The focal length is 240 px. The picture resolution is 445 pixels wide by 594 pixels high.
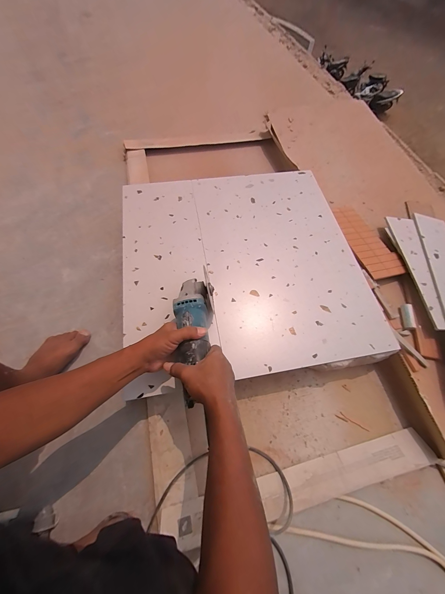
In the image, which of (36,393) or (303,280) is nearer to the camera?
(36,393)

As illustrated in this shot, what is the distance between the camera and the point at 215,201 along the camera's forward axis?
701mm

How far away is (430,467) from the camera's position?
523 mm

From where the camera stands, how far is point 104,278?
703mm

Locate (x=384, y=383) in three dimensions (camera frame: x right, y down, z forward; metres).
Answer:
(0.404, 0.217, 0.597)

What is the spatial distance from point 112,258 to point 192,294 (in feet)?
1.30

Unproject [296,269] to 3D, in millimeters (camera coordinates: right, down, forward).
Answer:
(189, -69, 610)

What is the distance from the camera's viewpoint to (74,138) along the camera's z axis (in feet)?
3.31

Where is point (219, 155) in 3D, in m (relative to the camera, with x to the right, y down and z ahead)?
(-0.011, -0.565, 0.956)

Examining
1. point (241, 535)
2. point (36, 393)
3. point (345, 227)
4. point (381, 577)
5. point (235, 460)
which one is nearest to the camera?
point (241, 535)

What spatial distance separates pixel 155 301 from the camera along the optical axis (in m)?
0.56

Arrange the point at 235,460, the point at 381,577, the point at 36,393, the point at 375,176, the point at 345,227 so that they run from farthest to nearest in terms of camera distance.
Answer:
the point at 375,176, the point at 345,227, the point at 381,577, the point at 36,393, the point at 235,460

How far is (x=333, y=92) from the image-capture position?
1.22 metres

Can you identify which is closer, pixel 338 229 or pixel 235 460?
pixel 235 460

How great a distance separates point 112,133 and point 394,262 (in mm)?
1184

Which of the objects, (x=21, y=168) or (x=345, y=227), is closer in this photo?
(x=345, y=227)

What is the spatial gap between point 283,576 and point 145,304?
0.59 m

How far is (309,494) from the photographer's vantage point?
1.577 ft

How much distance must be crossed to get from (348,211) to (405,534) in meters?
0.84

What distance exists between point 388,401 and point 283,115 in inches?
45.03

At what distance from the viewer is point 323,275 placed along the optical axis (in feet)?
1.98

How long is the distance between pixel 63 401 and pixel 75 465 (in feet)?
0.96

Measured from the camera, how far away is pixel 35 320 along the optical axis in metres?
0.64
